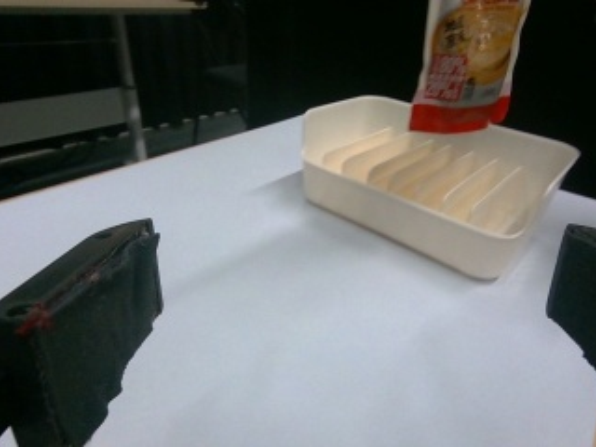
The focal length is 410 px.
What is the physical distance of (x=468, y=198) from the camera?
0.367m

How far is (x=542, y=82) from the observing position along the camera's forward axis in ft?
2.211

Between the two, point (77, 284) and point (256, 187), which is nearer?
point (77, 284)

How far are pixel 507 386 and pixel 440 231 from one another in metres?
0.127

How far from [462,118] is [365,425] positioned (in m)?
0.215

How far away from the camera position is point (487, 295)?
0.317m

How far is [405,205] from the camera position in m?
0.341

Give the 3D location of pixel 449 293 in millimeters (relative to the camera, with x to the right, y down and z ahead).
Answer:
(121, 56, 317)

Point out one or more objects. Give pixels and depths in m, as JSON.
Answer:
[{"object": "pouch", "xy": [466, 56], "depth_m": 0.266}, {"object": "cream ribbed tray", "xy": [444, 181], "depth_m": 0.377}]

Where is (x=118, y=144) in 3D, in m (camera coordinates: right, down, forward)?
(-0.945, -0.418, 2.175)

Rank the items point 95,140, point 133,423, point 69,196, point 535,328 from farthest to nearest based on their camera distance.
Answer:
point 95,140
point 69,196
point 535,328
point 133,423

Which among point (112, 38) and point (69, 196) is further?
point (112, 38)

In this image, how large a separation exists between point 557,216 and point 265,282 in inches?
13.21

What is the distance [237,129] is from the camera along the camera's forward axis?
2.439m

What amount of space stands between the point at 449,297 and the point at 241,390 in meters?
0.175

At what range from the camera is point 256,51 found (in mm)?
1471

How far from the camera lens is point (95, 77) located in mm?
1783

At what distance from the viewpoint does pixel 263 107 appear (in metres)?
1.539
